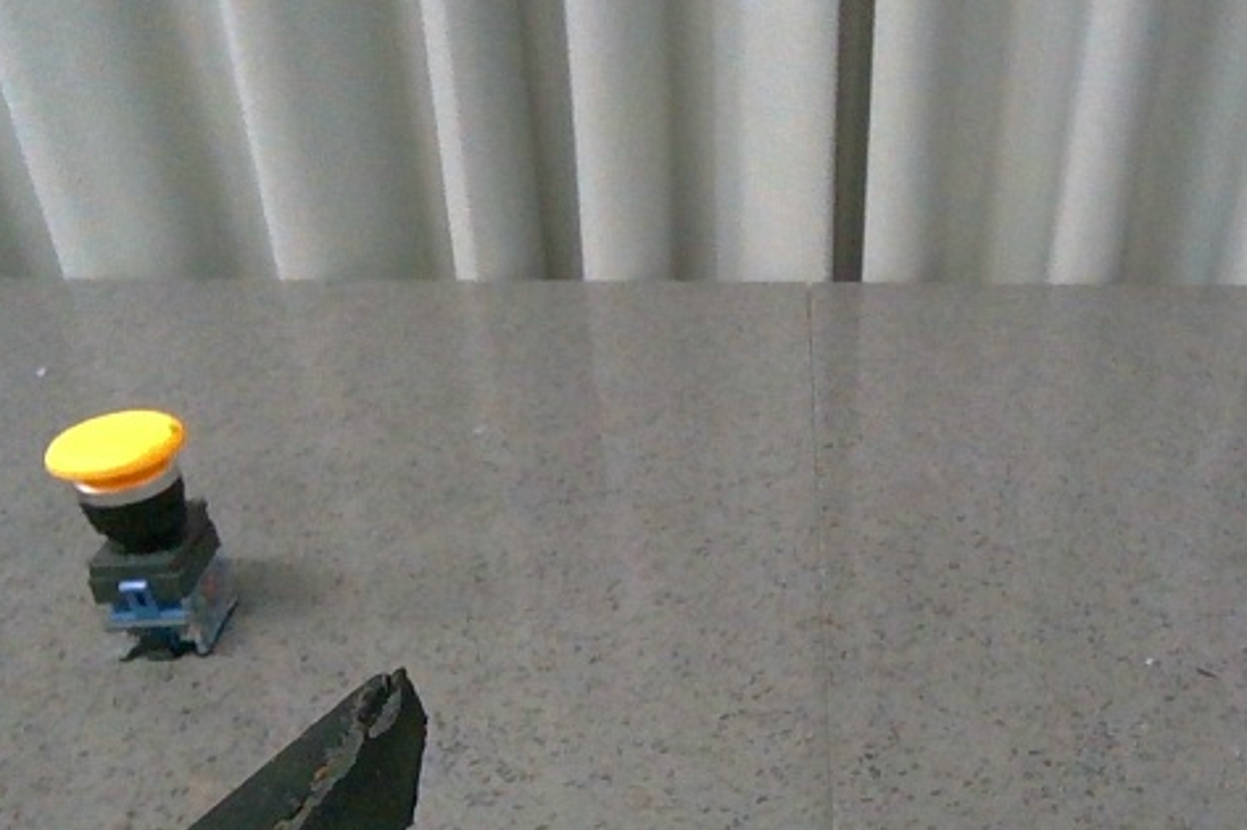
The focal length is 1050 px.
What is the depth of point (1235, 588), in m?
0.384
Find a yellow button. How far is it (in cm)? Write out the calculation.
Location: (109, 451)
Endpoints: (46, 450), (175, 450)
Span in the image = 175 - 46 = 129 px
True span ≈ 3.9 cm
Depth = focal length × true span / span in the image = 1050 × 3.9 / 129 = 31.7 cm
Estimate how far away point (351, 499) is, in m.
0.436
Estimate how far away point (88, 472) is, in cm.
30.7
